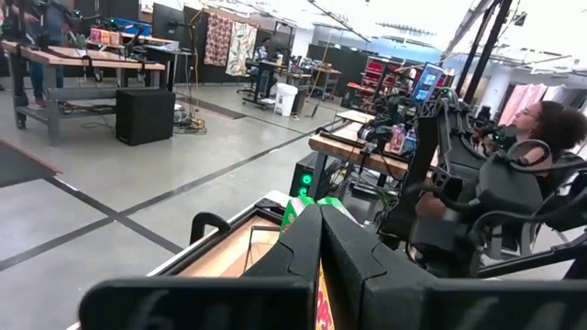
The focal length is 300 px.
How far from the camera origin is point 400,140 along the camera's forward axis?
6.384 feet

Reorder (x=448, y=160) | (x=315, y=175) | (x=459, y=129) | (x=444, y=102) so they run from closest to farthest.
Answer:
(x=448, y=160) → (x=459, y=129) → (x=444, y=102) → (x=315, y=175)

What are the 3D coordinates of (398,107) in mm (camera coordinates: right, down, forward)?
(664, -385, 1908)

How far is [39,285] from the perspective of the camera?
152.1cm

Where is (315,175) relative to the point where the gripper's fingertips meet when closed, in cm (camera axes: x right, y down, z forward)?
(13.4, 3.9, 206.6)

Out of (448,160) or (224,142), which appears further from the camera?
(224,142)

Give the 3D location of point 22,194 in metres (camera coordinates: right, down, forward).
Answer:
(-2.034, 0.203, 2.190)

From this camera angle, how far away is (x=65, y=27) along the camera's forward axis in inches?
121.35

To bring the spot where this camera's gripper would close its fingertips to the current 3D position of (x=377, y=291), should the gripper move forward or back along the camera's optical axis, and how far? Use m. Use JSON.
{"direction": "back", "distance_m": 0.055}

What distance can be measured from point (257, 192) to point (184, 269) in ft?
8.04

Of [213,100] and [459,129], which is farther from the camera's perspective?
[213,100]

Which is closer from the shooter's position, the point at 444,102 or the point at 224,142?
the point at 444,102

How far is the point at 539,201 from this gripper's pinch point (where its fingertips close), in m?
0.32

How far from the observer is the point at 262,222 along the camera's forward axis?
85.6 cm

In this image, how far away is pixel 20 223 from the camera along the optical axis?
1.91 m

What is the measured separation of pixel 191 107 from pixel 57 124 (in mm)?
2390

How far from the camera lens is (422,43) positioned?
5.29m

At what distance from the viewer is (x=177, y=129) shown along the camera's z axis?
434.4 centimetres

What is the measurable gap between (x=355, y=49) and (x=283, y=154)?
9.453ft

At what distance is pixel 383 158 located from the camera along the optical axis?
186.2 cm

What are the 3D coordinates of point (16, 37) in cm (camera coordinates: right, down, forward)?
(-283.9, -132.7, 299.7)

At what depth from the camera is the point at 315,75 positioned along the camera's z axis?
20.418 feet

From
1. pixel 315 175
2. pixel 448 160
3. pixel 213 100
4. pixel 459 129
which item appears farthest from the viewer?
pixel 213 100

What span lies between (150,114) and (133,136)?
1.075ft

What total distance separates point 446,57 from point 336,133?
404.2 cm

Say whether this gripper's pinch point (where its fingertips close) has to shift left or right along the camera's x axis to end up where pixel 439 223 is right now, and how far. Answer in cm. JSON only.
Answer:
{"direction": "right", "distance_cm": 15.0}

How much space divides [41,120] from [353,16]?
16.675 ft
